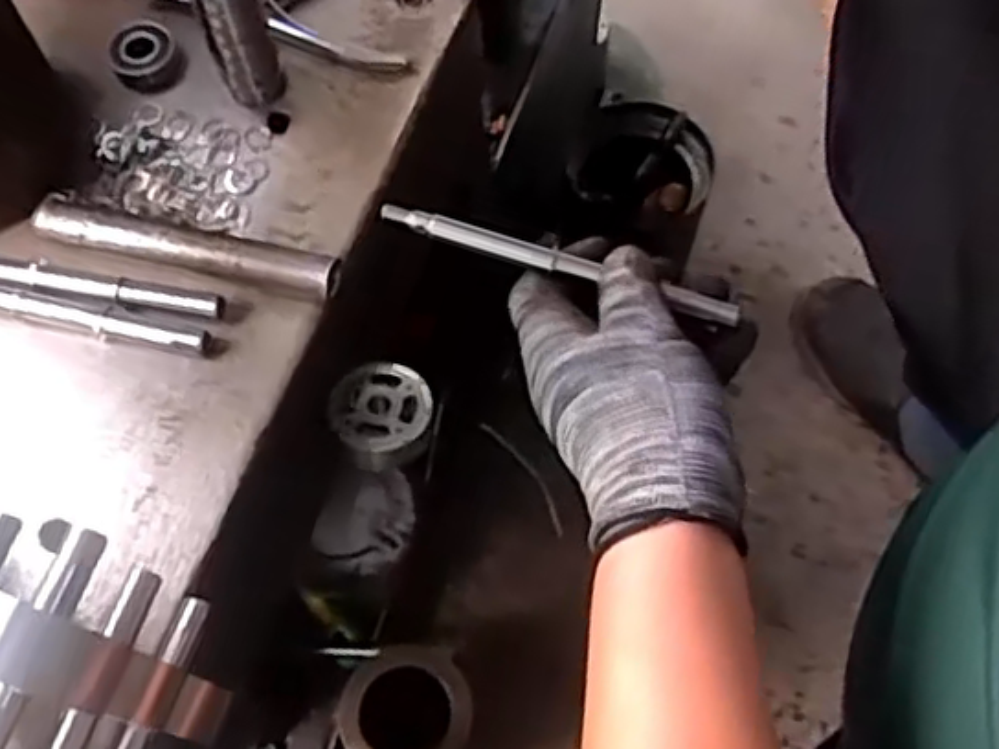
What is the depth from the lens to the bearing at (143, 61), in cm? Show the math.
Edges: (109, 57), (186, 58)
True span across the line of sight ≈ 3.9 cm
Span in pixels = √((186 - 109)² + (58 - 57)²) = 77 px
Focal length ≈ 1080 px
Depth = focal length · true span / span in pixels = 1080 · 3.9 / 77 = 54.7 cm
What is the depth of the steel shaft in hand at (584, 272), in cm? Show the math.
Edges: (380, 208), (740, 317)
True span across the line of sight ≈ 16.7 cm
Span in pixels = √((740 - 380)² + (317 - 208)²) = 376 px
Depth = focal length · true span / span in pixels = 1080 · 16.7 / 376 = 48.0 cm
